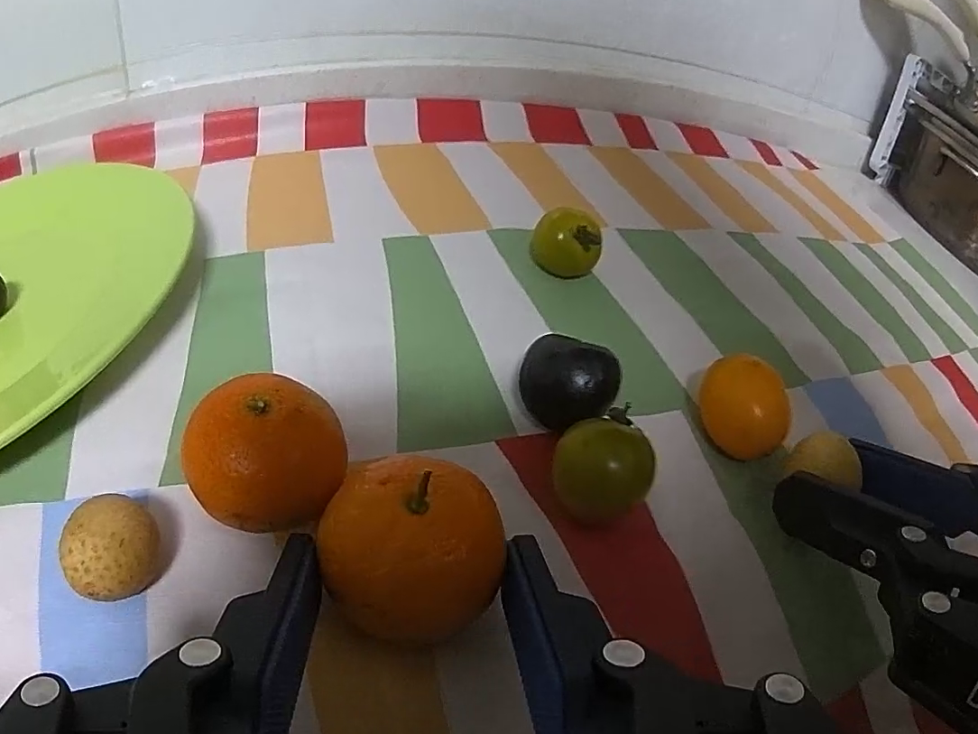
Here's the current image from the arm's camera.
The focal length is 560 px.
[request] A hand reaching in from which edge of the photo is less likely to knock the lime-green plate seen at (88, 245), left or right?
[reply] right
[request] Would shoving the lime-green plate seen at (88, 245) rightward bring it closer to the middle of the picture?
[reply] yes
